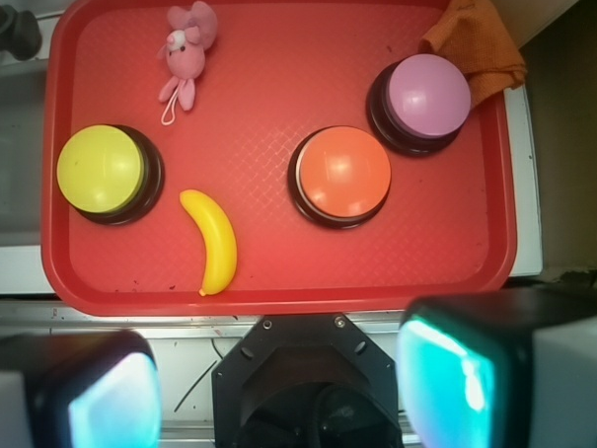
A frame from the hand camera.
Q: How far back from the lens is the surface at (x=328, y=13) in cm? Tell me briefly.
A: About 30.2 cm from the camera.
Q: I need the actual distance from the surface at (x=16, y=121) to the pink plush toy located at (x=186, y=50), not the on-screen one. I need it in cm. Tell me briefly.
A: My estimate is 18.4 cm.
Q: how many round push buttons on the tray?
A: There are three round buttons on the tray.
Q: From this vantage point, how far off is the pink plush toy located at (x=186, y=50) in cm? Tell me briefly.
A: Somewhere near 26.4 cm.
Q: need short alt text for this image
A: Wrist camera view of a red tray with round colored buttons, a toy banana and a pink plush toy.
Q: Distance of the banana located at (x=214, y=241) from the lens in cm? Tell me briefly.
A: Somewhere near 25.8 cm.
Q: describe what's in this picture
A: A robot gripper is over a red tray holding a pink plush toy, a yellow toy banana, and yellow-green, orange and purple round buttons, with an orange cloth at the top right corner.
